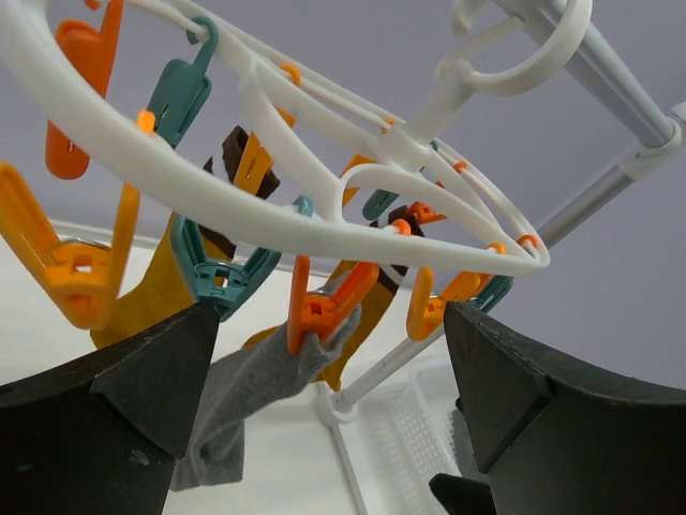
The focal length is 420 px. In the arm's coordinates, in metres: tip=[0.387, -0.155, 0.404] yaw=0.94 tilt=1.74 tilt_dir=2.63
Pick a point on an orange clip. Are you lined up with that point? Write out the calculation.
Orange clip: at (319, 313)
Where the gripper would land if it went straight down: (329, 309)
Gap right in the image ≈ 0.007 m, ignoring height (the point only appears left of the landing spot because of the viewpoint)
Gap up in the image ≈ 0.018 m
Image right, in the arm's axes = (cos(yaw), sin(yaw)) = (cos(0.94), sin(0.94)) = (0.590, 0.808)
Image up, in the arm's axes = (-sin(yaw), cos(yaw)) = (-0.808, 0.590)
Move = gap right × image right + gap up × image up = 0.007 × (0.590, 0.808) + 0.018 × (-0.808, 0.590) = (-0.010, 0.016) m
Target = tip + move = (0.387, -0.155) + (-0.010, 0.016) = (0.377, -0.139) m
Length of the move = √((-0.010)² + 0.016²) = 0.019 m
Lined up (within 0.02 m)? 0.019 < 0.02, so yes
